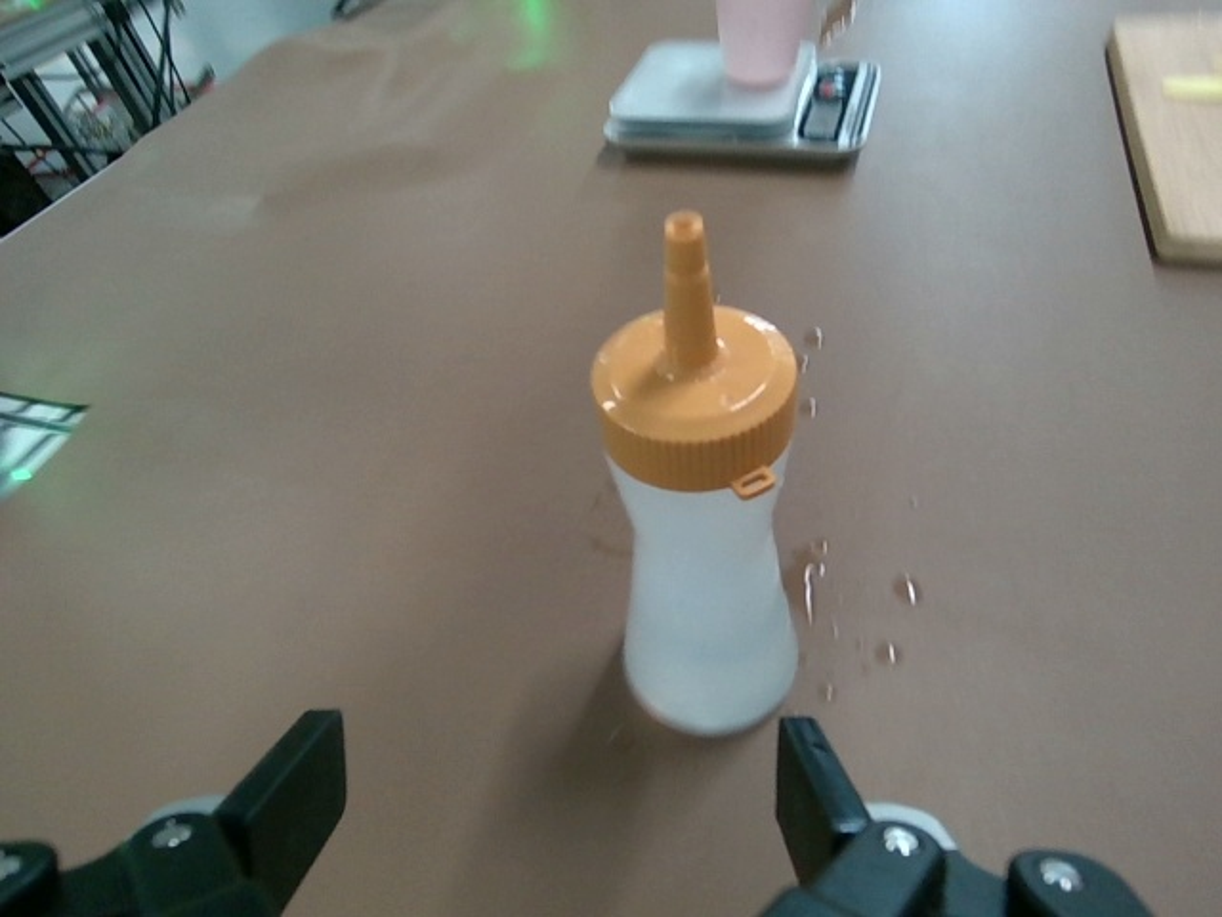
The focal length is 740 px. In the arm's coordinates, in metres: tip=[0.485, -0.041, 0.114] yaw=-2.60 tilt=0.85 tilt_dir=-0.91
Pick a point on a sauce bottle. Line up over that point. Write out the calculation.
Sauce bottle: pixel (705, 553)
Where the gripper would land: (632, 869)
Error right in the image ~ 0.035 m
Error up in the image ~ 0.051 m
Image right, in the arm's axes = (cos(yaw), sin(yaw)) = (cos(-2.60), sin(-2.60)) = (-0.857, -0.516)
Image up, in the arm's axes = (-sin(yaw), cos(yaw)) = (0.516, -0.857)
Move = error right * image right + error up * image up = 0.035 * (-0.857, -0.516) + 0.051 * (0.516, -0.857) = (-0.004, -0.062) m
Goal = tip + move = (0.485, -0.041) + (-0.004, -0.062) = (0.481, -0.103) m
Length of the move = sqrt((-0.004)**2 + (-0.062)**2) = 0.062 m
Lined up before the move (within 0.02 m)? 0.062 >= 0.02, so no
